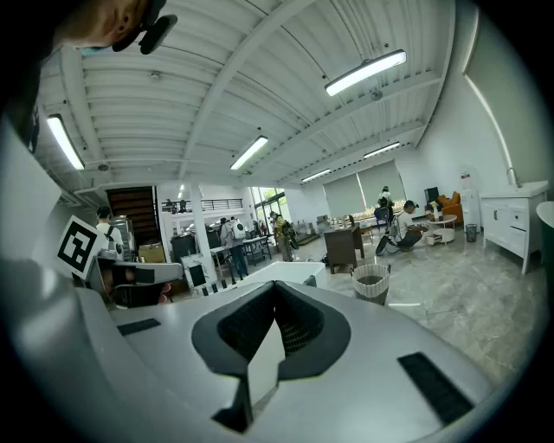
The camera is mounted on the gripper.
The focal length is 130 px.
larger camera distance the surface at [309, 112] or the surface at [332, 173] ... the surface at [332, 173]
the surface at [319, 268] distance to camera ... 117cm
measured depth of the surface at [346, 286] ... 159cm
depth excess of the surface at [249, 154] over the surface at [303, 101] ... 73cm
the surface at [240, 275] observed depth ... 291cm
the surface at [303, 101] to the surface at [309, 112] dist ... 30cm
